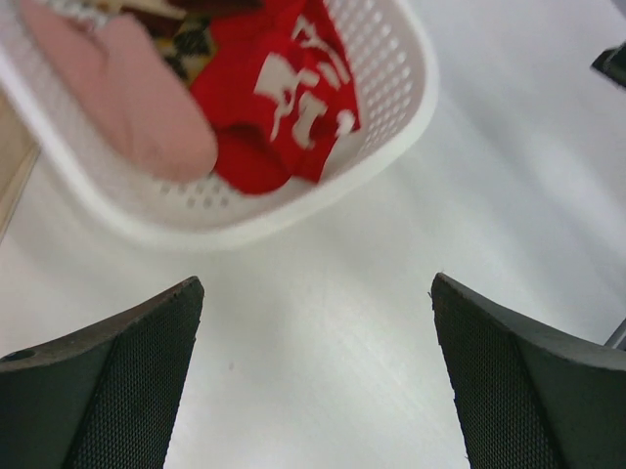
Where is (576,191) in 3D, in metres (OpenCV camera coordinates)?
(0.254, -0.045, 0.372)

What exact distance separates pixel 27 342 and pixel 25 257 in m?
0.057

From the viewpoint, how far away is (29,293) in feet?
0.835

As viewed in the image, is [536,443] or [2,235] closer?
[536,443]

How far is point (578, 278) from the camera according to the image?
0.355 meters

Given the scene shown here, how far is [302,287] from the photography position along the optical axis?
0.972 feet

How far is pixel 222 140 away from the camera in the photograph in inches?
10.44

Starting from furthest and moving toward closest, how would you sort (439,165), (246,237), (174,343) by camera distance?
1. (439,165)
2. (246,237)
3. (174,343)

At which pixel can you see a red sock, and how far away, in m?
[278,93], 0.252 m

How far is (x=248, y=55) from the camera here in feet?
0.834

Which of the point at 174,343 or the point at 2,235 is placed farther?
the point at 2,235

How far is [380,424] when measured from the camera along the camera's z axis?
29.2 centimetres

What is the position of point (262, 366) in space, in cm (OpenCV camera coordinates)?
(-4.1, 9.6, 28.0)

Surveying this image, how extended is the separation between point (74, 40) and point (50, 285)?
168 mm

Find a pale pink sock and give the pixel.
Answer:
(126, 98)

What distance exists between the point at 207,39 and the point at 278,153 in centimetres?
10.8

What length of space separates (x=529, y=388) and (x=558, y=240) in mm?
331

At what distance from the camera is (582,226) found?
0.366m

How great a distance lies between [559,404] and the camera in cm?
7.1
